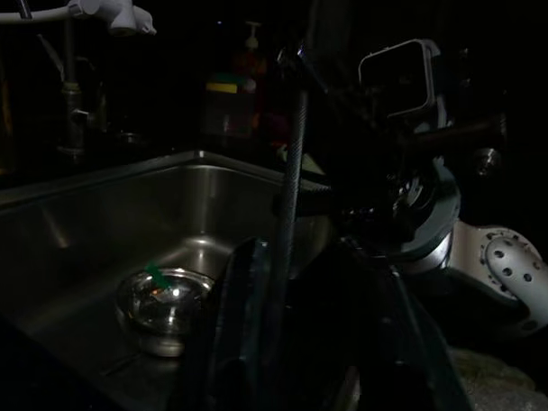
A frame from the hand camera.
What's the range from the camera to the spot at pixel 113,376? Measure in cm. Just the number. 46.7
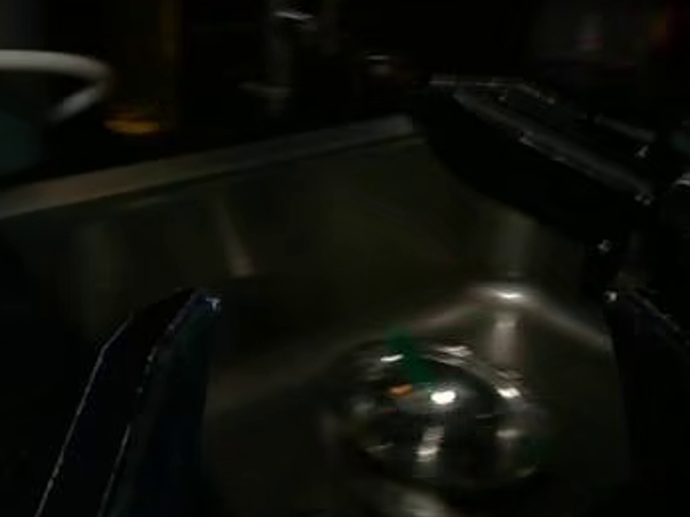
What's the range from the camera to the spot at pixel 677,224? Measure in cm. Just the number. 22.0
